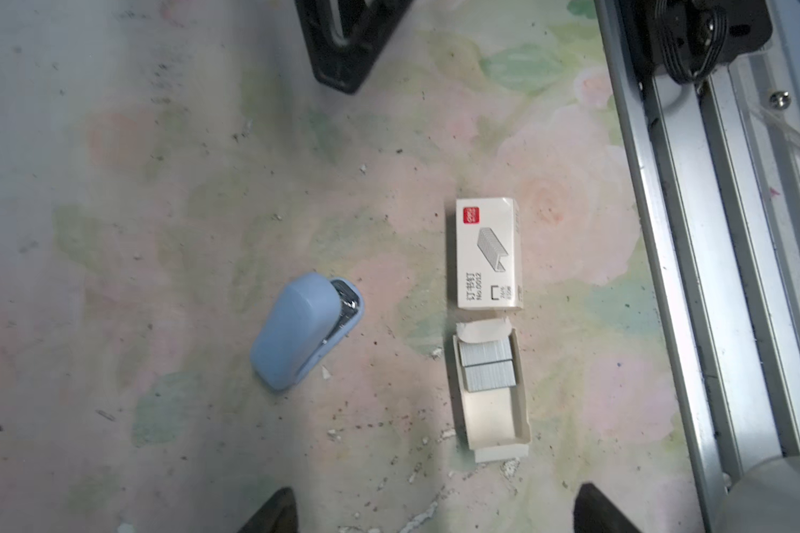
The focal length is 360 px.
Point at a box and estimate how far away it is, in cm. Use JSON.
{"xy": [487, 244], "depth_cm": 18.8}
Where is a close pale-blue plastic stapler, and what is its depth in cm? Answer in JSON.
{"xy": [319, 305], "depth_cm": 16.2}
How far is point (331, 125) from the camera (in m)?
0.220
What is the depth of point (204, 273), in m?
0.215
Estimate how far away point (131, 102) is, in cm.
23.4
